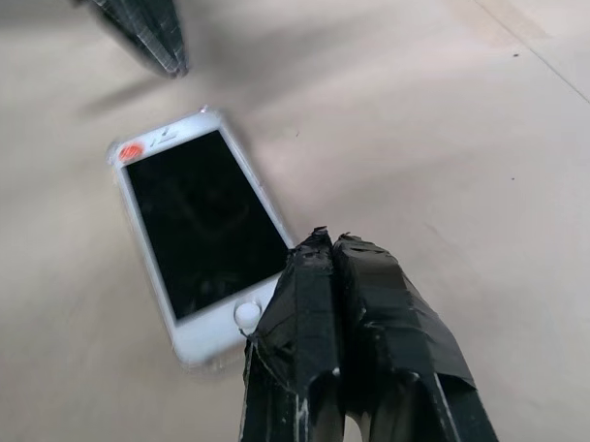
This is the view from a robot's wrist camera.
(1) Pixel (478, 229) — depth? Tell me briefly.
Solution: Looks like 0.161 meters.
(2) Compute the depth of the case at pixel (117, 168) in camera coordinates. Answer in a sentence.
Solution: That's 0.181 meters.
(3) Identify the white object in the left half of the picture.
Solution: a smartphone
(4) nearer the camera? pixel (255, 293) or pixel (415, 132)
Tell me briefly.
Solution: Going with pixel (255, 293).
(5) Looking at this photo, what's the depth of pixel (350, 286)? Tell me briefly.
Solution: Close to 0.071 meters.
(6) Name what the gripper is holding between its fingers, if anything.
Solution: nothing
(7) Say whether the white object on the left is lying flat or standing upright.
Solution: It is lying flat on the surface.
